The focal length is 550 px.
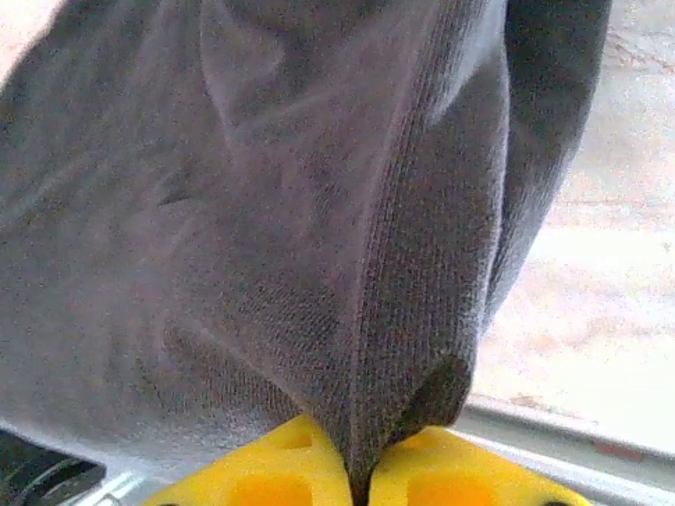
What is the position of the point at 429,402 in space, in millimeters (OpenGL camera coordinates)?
(14, -22, -82)

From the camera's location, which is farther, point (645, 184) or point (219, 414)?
point (645, 184)

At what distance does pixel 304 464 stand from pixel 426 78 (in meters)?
0.065

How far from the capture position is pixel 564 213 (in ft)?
0.612

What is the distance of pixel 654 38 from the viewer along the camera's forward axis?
14.9cm

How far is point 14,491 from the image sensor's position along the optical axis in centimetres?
37.0

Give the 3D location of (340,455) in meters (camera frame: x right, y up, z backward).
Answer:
(0.000, -0.028, -0.076)

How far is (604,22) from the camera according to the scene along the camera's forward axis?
0.505ft

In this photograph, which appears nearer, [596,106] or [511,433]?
[596,106]

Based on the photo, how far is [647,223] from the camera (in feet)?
0.558

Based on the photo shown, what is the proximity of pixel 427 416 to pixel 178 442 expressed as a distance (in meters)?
0.087

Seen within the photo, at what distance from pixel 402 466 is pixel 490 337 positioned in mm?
167

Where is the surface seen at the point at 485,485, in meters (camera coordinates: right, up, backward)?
(0.018, -0.029, -0.067)

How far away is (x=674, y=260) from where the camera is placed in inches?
6.68

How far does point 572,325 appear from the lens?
20.2cm

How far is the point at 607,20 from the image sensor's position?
0.503 ft

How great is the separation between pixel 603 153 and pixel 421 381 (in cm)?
12.7

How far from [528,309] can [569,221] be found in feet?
0.137

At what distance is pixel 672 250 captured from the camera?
0.553 feet

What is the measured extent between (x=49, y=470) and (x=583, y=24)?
41.1 centimetres

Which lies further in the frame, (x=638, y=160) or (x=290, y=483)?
(x=638, y=160)

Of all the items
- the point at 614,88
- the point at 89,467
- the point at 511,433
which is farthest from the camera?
the point at 89,467

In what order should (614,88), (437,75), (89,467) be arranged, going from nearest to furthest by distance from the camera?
(437,75), (614,88), (89,467)
